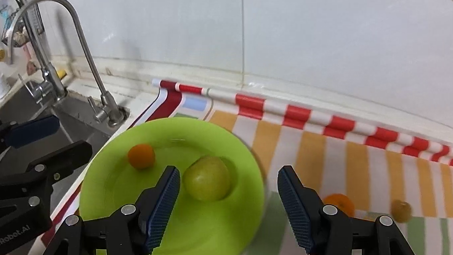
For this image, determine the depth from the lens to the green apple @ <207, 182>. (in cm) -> Approximately 19.0 cm.
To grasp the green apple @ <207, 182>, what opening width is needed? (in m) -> Approximately 0.049 m.
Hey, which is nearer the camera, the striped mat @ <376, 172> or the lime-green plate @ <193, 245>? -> The lime-green plate.
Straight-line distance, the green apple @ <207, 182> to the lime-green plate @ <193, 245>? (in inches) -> Approximately 2.6 in.
